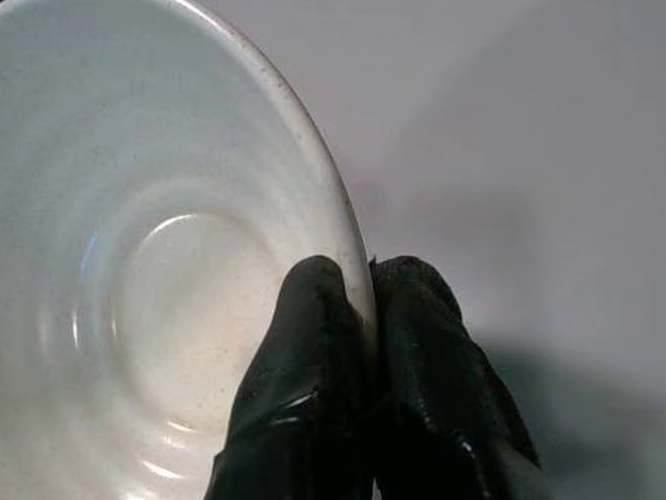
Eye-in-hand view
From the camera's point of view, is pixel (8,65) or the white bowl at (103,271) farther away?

Farther: the white bowl at (103,271)

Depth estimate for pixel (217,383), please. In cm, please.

14.4cm, roughly.

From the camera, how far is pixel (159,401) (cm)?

Roughly 15.3cm.

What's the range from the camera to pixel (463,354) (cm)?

I'd say 6.7cm.

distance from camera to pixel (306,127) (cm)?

About 8.0cm.

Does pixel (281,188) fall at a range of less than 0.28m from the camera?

Yep

